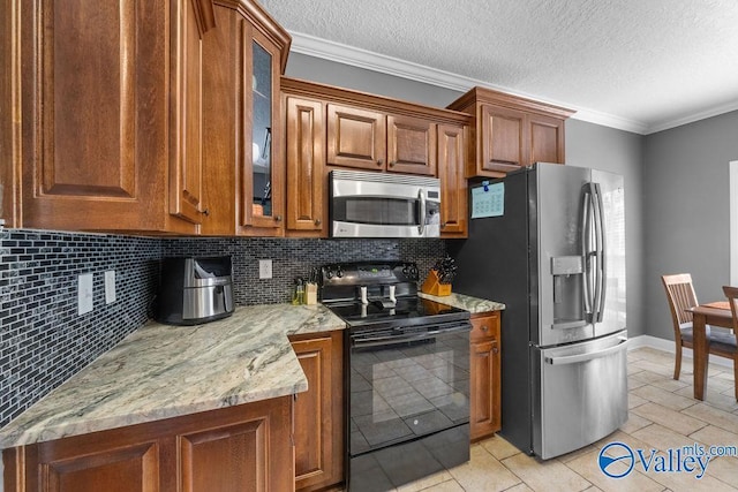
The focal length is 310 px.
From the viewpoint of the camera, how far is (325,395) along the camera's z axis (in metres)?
1.62

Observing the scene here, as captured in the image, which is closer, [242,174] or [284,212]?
[242,174]

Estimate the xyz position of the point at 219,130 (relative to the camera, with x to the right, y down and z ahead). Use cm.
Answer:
(-64, -50, 135)

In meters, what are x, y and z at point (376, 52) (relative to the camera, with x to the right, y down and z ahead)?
(0.06, -1.47, 2.38)

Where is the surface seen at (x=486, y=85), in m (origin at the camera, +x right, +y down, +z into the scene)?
(1.07, -1.46, 2.86)

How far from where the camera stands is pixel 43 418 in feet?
2.52

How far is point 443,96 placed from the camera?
2729 millimetres

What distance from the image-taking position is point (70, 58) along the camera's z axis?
30.4 inches

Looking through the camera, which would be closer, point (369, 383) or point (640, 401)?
point (369, 383)

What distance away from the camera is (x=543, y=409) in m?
1.86

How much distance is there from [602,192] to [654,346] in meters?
3.04

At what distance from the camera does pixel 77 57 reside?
0.77m

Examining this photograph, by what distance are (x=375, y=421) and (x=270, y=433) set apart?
0.81 meters

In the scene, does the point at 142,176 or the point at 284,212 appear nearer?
the point at 142,176

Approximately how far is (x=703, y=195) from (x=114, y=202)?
499cm

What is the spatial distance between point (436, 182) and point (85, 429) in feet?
6.80

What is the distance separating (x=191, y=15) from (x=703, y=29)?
122 inches

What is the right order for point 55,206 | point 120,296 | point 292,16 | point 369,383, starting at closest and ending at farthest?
point 55,206 → point 120,296 → point 369,383 → point 292,16

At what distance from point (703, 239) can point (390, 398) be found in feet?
13.0

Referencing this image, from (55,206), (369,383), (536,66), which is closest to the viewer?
(55,206)

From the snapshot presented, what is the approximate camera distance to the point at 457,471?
72.2 inches

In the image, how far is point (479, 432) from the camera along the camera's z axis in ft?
6.68

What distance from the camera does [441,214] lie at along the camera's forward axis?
2.30 meters
